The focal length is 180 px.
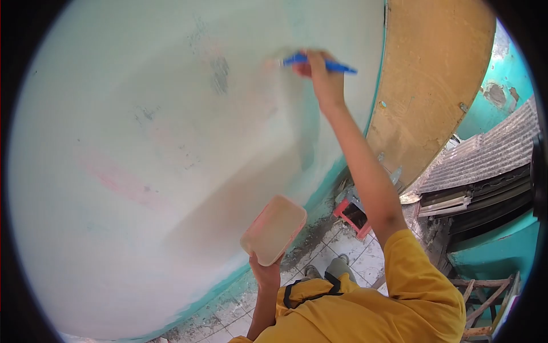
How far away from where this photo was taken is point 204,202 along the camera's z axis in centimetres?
43.8

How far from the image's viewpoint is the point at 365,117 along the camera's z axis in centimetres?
101.6

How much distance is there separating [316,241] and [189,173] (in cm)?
122.3

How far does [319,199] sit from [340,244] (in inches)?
16.44

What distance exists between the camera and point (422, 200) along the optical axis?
1.249 meters

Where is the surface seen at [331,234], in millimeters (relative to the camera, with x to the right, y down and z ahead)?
(435, 459, 1325)

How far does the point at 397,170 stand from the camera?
76.4cm

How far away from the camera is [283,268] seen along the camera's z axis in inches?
50.24

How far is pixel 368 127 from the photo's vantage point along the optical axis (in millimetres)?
1115

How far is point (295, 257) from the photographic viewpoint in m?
1.302

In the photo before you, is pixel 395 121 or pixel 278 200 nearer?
pixel 278 200

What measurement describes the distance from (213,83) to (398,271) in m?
0.451

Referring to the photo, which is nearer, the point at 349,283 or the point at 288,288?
the point at 349,283

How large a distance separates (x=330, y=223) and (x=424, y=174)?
3.700 ft

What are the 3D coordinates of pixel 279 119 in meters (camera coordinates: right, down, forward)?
(0.006, -0.159, 0.467)

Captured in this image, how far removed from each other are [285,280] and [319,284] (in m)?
0.888

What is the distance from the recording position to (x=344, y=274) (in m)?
0.509

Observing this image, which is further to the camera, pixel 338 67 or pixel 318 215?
pixel 318 215

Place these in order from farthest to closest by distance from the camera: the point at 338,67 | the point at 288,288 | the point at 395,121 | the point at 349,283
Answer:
the point at 395,121, the point at 288,288, the point at 349,283, the point at 338,67

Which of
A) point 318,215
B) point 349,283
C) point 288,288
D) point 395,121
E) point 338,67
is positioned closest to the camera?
point 338,67

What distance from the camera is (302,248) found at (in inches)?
51.89

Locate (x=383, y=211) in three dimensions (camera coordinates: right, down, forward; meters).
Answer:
(0.198, 0.064, 0.279)

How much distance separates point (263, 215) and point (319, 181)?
2.115ft
